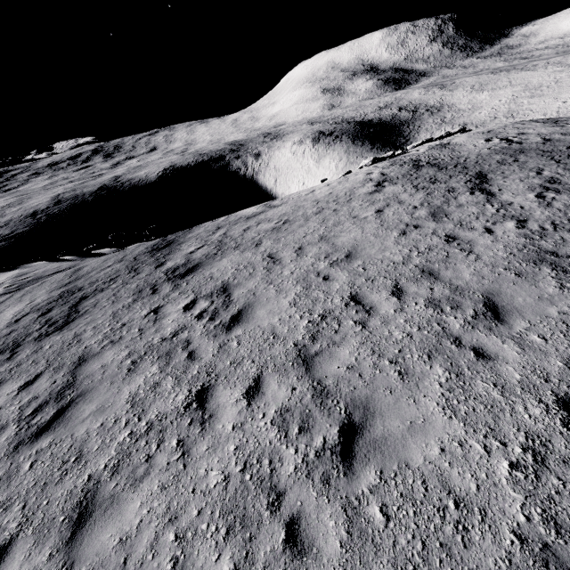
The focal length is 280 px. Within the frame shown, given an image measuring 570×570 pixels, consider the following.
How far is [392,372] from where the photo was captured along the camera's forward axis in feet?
16.6

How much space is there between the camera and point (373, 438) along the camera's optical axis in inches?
164

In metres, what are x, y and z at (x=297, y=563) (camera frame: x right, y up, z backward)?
(0.14, -3.12, -3.19)

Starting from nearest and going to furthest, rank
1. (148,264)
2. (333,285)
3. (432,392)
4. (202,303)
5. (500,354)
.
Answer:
(432,392)
(500,354)
(333,285)
(202,303)
(148,264)

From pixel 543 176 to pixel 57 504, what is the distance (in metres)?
17.0

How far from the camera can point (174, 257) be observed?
474 inches

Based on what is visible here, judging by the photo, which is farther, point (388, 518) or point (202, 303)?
point (202, 303)

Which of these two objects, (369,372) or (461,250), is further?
(461,250)

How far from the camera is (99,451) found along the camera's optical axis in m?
4.93

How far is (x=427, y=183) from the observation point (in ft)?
44.0

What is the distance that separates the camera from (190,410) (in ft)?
17.3

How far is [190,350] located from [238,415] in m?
2.37

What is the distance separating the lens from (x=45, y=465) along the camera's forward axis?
4910 mm

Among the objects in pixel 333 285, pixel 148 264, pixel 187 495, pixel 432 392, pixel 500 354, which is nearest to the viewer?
pixel 187 495

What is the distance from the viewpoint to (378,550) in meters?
3.16

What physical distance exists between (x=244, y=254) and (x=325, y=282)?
406 centimetres

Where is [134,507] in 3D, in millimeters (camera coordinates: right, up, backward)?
(-2148, -3161, -4055)

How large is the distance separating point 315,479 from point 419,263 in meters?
6.09

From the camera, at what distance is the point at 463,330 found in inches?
218

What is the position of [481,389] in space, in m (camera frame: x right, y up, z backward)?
(3.08, -1.64, -4.46)

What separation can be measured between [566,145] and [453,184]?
6.91 meters

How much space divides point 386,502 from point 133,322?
7577 millimetres

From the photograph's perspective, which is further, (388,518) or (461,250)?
(461,250)
